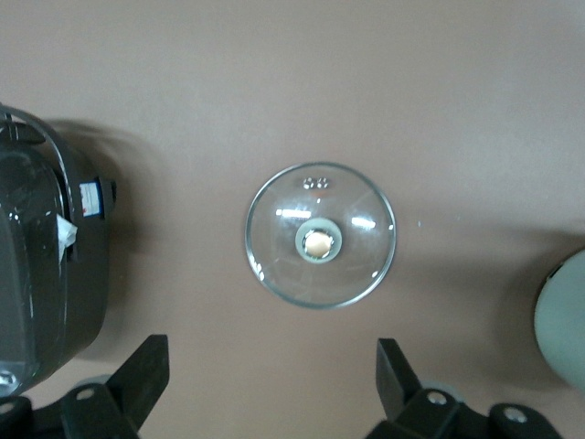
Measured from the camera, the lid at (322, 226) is 21.0 in away.
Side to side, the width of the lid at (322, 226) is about 9.4 in.
